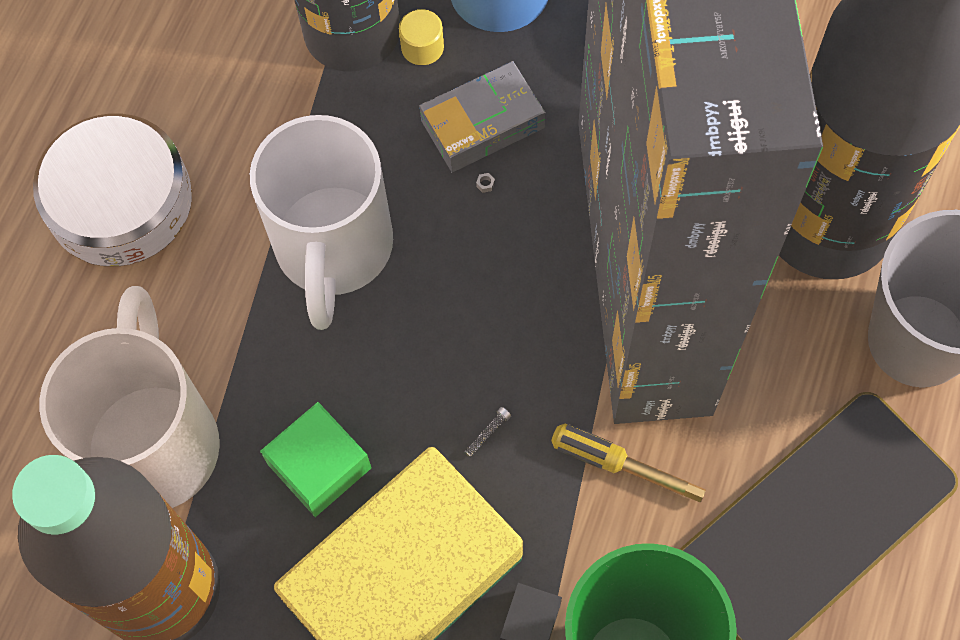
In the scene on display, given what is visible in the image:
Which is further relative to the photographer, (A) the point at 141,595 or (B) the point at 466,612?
(B) the point at 466,612

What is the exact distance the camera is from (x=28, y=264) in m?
0.86

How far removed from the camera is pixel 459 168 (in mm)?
871

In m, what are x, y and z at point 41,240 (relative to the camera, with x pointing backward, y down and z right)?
(-0.862, -0.046, -0.255)

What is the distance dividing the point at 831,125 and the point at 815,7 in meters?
0.23

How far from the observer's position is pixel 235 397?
82.3 centimetres

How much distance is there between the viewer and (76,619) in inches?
30.72

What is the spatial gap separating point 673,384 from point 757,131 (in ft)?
0.83

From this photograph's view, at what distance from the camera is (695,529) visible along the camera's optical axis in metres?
0.79

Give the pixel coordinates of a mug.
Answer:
(131, 404)

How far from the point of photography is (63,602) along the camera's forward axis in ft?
2.57

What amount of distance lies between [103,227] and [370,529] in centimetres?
23.1

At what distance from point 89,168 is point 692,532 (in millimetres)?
392

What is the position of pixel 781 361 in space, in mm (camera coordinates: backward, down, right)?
(-825, 23, 168)

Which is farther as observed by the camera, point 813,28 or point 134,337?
point 813,28

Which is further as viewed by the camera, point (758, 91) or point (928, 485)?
point (928, 485)

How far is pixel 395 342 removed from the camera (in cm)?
83.3

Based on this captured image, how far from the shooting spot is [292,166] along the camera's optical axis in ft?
2.71

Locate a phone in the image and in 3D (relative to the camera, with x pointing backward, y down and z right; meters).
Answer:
(822, 518), at (-0.783, 0.105, 0.181)
